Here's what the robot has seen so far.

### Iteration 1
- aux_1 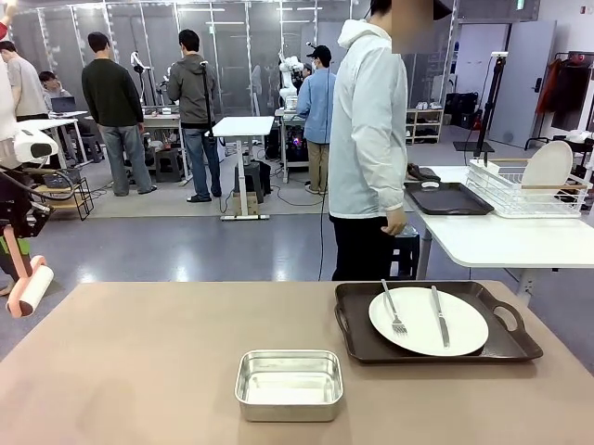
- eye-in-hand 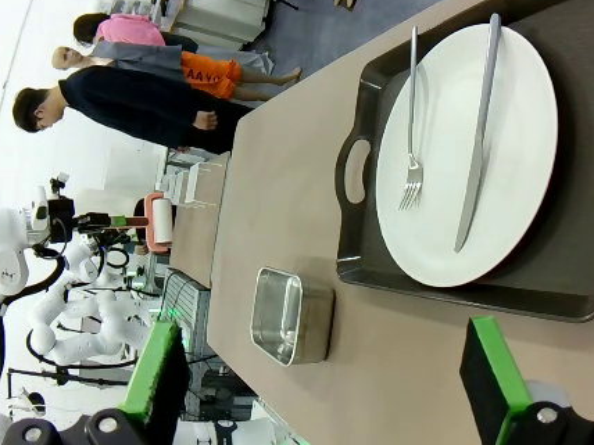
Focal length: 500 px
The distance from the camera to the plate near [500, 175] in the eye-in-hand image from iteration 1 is 41 centimetres.
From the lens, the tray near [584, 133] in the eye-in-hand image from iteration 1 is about 34 centimetres away.

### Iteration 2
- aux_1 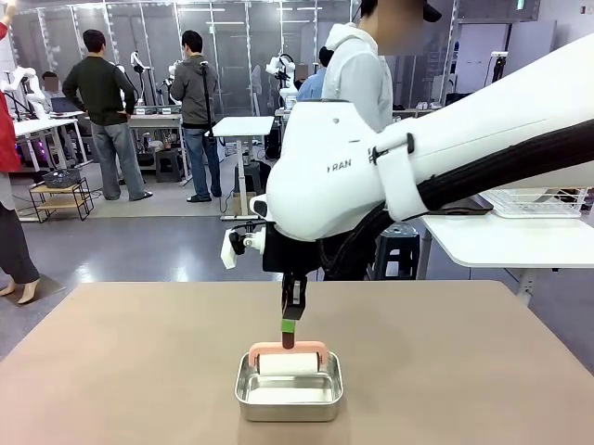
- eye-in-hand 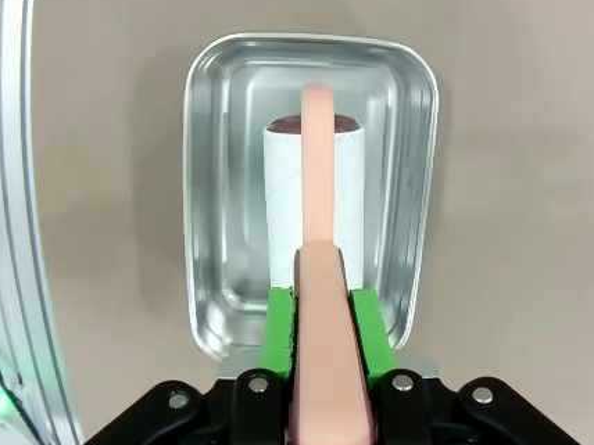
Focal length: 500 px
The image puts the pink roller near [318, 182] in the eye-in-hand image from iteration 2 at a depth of 19 centimetres.
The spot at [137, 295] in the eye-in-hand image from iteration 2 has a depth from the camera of 33 centimetres.
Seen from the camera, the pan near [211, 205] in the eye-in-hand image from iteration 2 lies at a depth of 30 centimetres.
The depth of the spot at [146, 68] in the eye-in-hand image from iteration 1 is 303 centimetres.
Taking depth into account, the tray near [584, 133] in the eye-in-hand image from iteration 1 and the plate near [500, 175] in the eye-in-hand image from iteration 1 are 9 centimetres apart.
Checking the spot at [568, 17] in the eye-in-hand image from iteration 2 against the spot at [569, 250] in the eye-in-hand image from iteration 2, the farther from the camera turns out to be the spot at [569, 250] in the eye-in-hand image from iteration 2.
